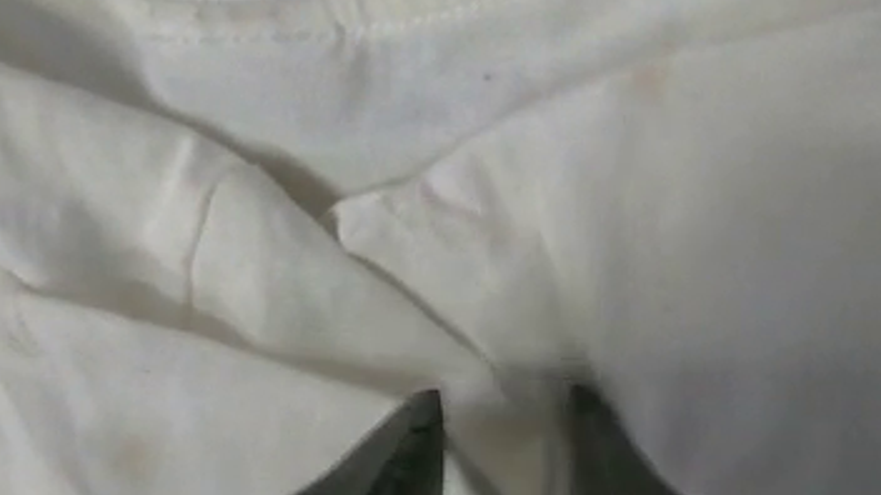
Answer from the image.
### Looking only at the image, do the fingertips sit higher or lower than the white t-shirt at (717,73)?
Lower.

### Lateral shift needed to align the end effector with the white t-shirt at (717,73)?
Right by 27 mm.

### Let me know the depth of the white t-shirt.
Approximately 124 mm.

